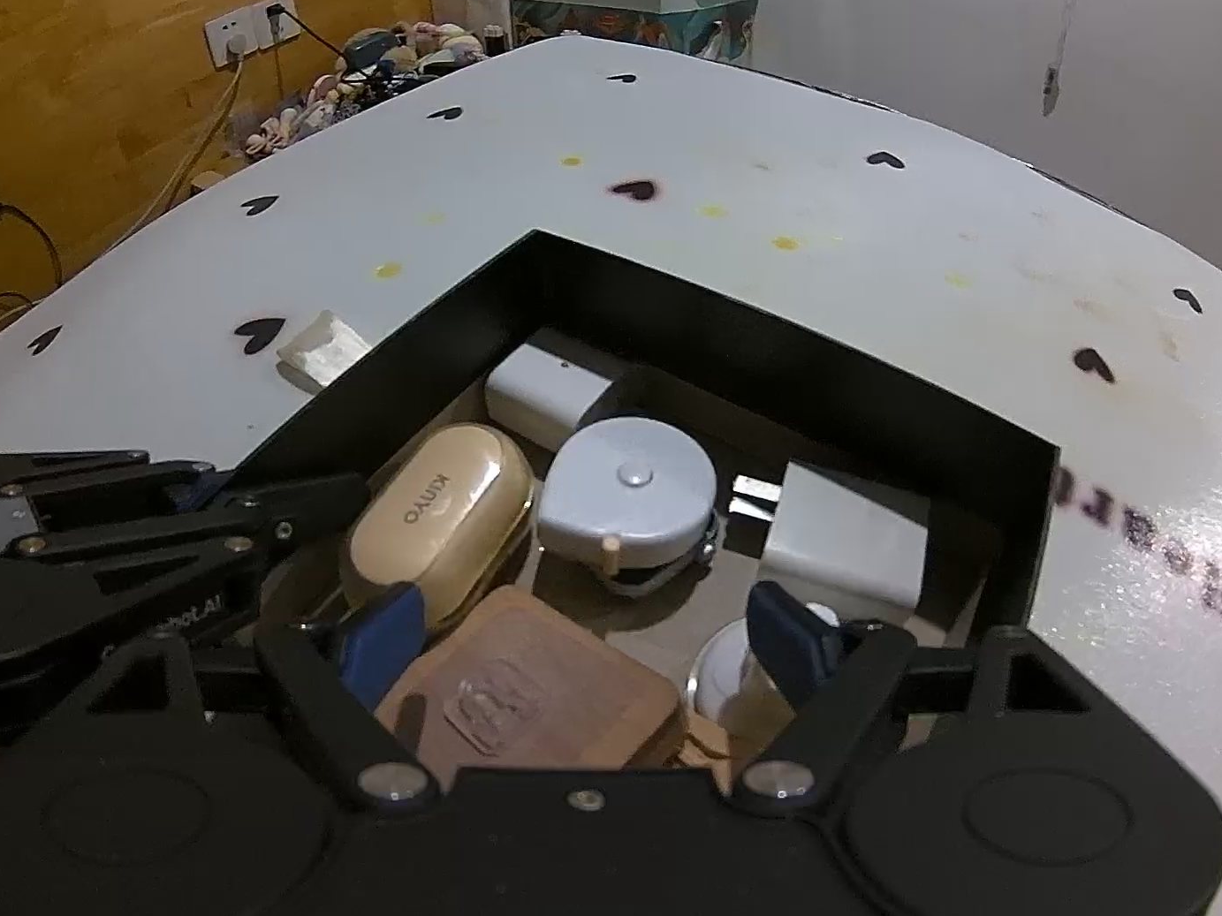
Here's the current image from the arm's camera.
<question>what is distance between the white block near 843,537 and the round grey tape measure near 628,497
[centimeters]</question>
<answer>6.8 cm.</answer>
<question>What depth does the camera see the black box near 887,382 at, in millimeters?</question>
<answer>188 mm.</answer>
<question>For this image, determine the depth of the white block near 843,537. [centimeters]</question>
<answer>19.0 cm.</answer>
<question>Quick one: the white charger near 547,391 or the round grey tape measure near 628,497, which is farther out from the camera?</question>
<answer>The white charger.</answer>
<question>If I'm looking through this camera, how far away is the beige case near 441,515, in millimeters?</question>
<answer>191 mm.</answer>
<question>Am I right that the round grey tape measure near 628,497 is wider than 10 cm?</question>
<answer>No.</answer>
